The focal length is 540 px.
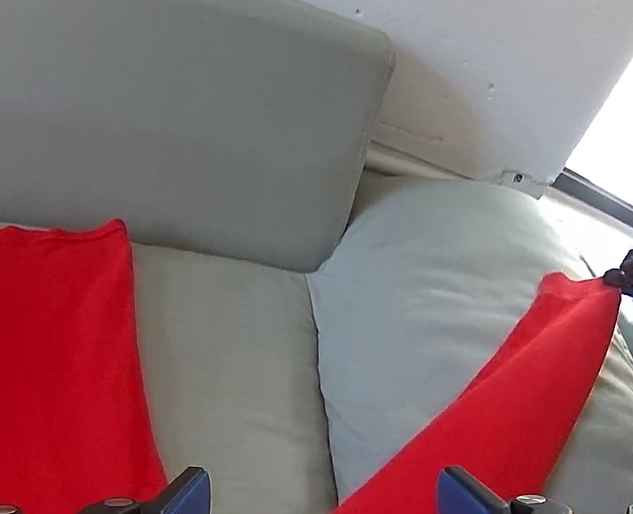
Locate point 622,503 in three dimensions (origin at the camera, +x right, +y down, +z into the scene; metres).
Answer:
(0.219, 0.166, 0.301)

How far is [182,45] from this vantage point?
459mm

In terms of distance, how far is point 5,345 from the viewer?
32.4 centimetres

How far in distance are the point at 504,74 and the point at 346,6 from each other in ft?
0.740

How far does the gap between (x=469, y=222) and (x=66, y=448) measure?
0.430m

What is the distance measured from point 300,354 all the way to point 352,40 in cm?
31.2

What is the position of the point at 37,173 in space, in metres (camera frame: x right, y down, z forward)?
(-0.258, -0.087, 0.446)

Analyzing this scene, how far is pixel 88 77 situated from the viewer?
44.1 centimetres

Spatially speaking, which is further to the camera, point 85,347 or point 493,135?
point 493,135

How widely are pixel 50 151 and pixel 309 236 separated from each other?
267 mm

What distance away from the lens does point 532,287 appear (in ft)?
1.545

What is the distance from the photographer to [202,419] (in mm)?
346

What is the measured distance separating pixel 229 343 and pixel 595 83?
0.617 meters

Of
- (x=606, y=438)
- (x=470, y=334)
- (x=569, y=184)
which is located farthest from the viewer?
(x=569, y=184)

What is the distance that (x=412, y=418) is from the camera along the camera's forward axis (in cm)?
36.3

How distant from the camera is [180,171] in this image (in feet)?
1.586

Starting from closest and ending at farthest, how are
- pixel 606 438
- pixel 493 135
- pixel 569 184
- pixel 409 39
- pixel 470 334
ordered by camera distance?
pixel 606 438 → pixel 470 334 → pixel 409 39 → pixel 493 135 → pixel 569 184

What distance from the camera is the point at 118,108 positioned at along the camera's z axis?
455 millimetres

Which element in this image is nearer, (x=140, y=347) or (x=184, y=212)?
(x=140, y=347)

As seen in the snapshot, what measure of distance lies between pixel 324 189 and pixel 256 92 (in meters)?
0.117

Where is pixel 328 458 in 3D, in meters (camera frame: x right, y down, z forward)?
(0.009, 0.148, 0.373)

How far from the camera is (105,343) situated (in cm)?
35.7

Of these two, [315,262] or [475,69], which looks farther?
[475,69]
